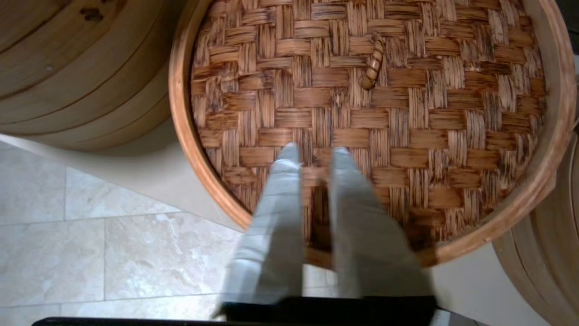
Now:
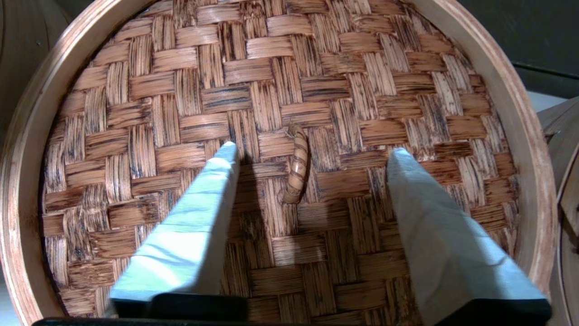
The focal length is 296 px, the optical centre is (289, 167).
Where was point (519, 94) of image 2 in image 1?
[559, 30]
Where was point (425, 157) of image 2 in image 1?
[472, 68]
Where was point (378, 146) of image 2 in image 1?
[436, 56]
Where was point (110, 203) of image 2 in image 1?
[240, 74]
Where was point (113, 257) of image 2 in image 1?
[238, 109]
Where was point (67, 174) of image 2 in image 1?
[210, 55]
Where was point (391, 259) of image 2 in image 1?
[435, 135]
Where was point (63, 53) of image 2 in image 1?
out of view
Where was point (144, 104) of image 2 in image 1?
[269, 10]
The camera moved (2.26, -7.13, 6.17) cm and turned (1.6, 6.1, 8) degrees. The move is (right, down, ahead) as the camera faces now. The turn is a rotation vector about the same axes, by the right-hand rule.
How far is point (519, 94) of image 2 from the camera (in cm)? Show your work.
Same point in image 1: (559, 30)
Lens distortion: small
Corrected for the turn = (559, 30) rotated by (-1.6, -6.1, -8) degrees = (485, 20)
Parallax in y = 20 − 94 = -74 px
Pixels from centre = 20 − 167 = -147 px
Depth = (focal length × move down − pixels from centre × move ahead) / parallax = (296 × (-7.13) − (-147) × 6.17) / (-74) = (-2110.48 − (-906.99)) / (-74) = -1203.49 / (-74) = 16.3 cm
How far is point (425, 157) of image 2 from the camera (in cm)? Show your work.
Same point in image 1: (472, 68)
Lens distortion: small
Corrected for the turn = (472, 68) rotated by (-1.6, -6.1, -8) degrees = (416, 61)
Parallax in y = 61 − 157 = -96 px
Pixels from centre = 61 − 167 = -106 px
Depth = (focal length × move down − pixels from centre × move ahead) / parallax = (296 × (-7.13) − (-106) × 6.17) / (-96) = (-2110.48 − (-654.02)) / (-96) = -1456.46 / (-96) = 15.2 cm
